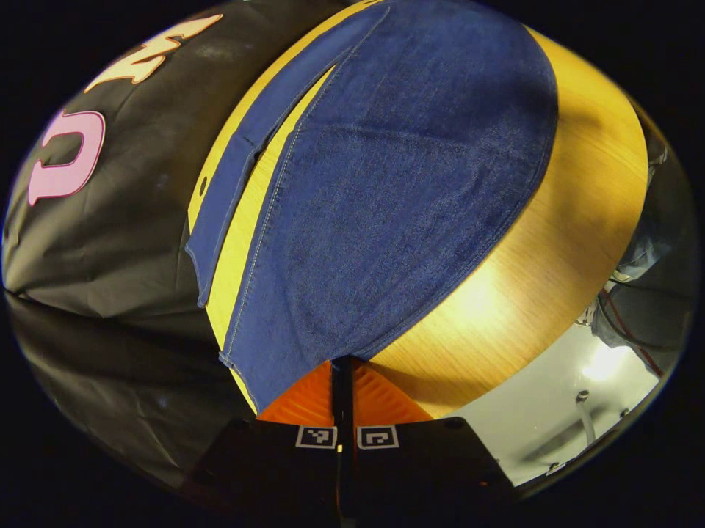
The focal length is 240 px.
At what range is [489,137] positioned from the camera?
0.082 metres

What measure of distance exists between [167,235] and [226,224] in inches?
20.45

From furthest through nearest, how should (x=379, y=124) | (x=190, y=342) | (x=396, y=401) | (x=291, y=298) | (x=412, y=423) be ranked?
1. (x=190, y=342)
2. (x=291, y=298)
3. (x=379, y=124)
4. (x=396, y=401)
5. (x=412, y=423)

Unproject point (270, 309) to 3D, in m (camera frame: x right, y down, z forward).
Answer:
(-0.071, 0.045, 0.192)

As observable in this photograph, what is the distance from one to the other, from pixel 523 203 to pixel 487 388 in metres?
0.096

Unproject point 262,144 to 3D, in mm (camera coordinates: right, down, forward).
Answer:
(-111, -170, 242)

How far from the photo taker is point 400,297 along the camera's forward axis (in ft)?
0.378

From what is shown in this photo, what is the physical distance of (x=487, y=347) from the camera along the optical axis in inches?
3.42

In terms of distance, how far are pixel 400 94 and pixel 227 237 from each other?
285 millimetres

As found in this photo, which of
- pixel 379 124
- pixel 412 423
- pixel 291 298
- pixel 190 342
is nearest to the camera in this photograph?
pixel 412 423

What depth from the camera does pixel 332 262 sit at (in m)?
0.145

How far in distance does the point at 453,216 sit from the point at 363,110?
11.1 cm

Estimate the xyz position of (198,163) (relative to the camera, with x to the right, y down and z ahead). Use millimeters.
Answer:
(-466, -352, 544)

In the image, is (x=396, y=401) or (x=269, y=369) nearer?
(x=396, y=401)

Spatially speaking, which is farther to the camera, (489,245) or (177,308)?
(177,308)

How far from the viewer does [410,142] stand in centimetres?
11.2

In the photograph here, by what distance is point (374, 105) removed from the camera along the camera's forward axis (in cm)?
12.6

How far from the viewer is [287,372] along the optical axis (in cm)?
17.4

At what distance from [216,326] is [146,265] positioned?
0.531 meters

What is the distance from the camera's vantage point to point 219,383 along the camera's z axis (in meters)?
0.490

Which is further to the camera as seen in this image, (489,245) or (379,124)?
(379,124)

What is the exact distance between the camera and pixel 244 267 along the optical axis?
220 millimetres

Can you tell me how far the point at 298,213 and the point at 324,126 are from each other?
85 millimetres
